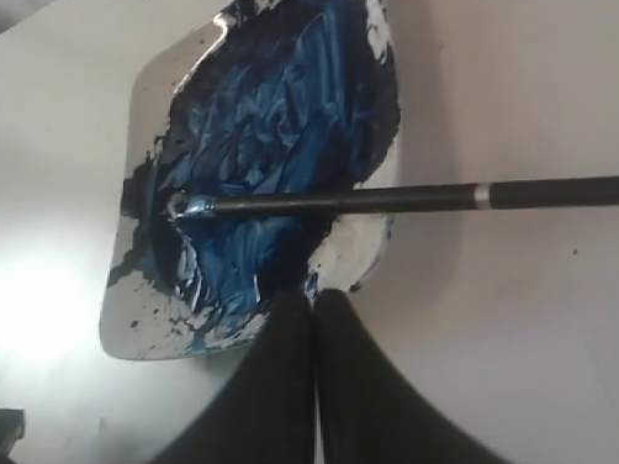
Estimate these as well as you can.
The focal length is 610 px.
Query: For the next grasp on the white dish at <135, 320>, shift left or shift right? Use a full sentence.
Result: In the photo, the white dish at <135, 320> is found to the left of the gripper.
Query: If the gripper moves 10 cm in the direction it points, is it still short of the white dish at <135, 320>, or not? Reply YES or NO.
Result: YES
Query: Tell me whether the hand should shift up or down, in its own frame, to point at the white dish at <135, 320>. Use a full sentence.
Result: To aim directly at the white dish at <135, 320>, the end effector must shift, in its own frame, down.
